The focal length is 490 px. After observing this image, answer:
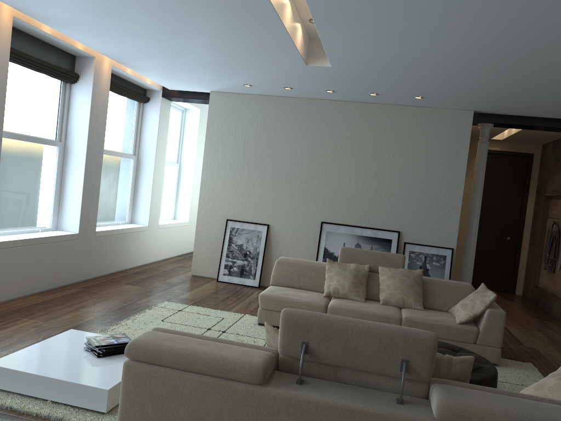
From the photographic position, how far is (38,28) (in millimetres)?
5304

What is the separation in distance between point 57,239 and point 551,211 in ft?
26.9

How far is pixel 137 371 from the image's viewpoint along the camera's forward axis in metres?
2.49

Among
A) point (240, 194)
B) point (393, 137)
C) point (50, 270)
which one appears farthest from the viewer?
point (240, 194)

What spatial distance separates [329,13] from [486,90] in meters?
2.79

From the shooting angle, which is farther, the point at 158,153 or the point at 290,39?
the point at 158,153

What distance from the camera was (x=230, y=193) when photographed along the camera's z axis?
306 inches

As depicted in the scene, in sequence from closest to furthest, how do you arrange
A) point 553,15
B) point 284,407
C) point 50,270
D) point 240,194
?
point 284,407 → point 553,15 → point 50,270 → point 240,194

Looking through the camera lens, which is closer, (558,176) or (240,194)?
(240,194)

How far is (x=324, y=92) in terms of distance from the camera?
6.95 m

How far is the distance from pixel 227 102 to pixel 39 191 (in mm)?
3098

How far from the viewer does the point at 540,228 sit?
9.03m

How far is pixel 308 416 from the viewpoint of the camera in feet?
7.59

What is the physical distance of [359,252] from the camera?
5900 millimetres

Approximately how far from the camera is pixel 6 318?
4.75 metres

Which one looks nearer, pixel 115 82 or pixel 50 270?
pixel 50 270

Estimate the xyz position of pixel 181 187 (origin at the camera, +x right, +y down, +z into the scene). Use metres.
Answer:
(-2.07, -0.47, 10.13)

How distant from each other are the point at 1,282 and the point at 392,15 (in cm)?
472

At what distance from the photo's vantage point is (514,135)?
8.79 metres

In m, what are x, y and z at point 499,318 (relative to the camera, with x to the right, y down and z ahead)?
(2.21, 1.09, 4.90)

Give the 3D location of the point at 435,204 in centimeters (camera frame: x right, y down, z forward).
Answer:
(228, -8, 712)

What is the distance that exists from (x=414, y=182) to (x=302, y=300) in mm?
2893

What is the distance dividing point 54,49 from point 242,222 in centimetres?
353
